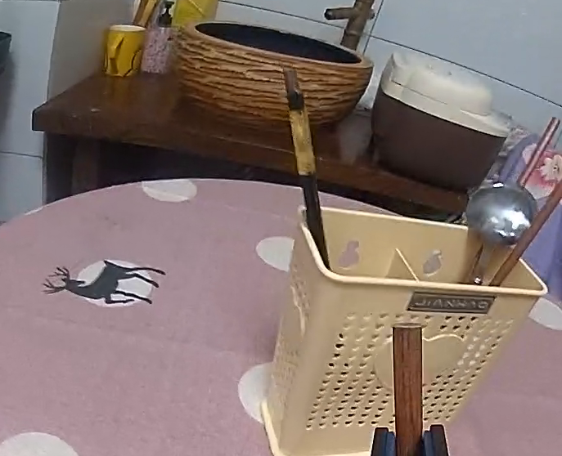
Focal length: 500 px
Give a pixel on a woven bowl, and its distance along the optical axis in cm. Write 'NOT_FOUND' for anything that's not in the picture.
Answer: (268, 72), 79.2 centimeters
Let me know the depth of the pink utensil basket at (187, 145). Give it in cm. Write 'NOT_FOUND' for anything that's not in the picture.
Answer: NOT_FOUND
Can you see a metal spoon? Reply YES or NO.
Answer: YES
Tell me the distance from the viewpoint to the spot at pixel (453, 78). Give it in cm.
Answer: It's 76.3 centimeters away.
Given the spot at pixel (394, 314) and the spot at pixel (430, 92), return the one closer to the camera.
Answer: The nearer one is the spot at pixel (394, 314).
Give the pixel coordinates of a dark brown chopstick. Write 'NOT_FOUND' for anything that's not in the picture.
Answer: (408, 386)
